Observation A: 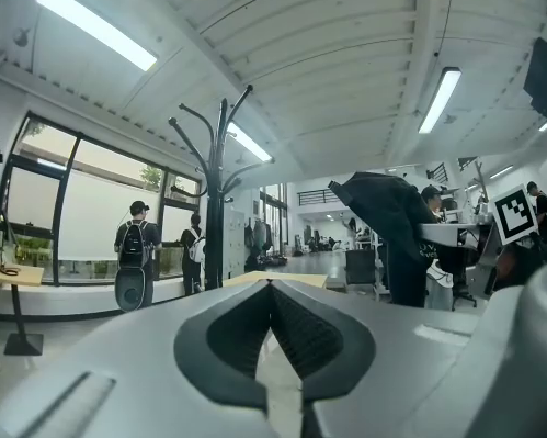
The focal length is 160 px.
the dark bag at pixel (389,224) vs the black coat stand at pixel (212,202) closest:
dark bag
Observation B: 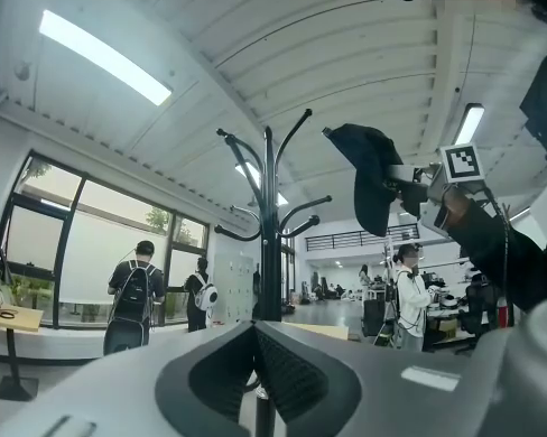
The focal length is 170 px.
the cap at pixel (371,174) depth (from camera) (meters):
0.33
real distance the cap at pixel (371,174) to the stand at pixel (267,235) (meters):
0.27
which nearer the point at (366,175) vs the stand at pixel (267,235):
point at (366,175)
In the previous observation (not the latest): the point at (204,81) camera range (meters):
1.40
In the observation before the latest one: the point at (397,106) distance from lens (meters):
1.70
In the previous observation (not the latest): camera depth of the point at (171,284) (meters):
2.72
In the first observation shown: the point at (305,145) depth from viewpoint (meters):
2.89
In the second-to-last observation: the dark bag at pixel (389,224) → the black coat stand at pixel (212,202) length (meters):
0.45
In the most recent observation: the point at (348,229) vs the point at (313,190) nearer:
point at (313,190)
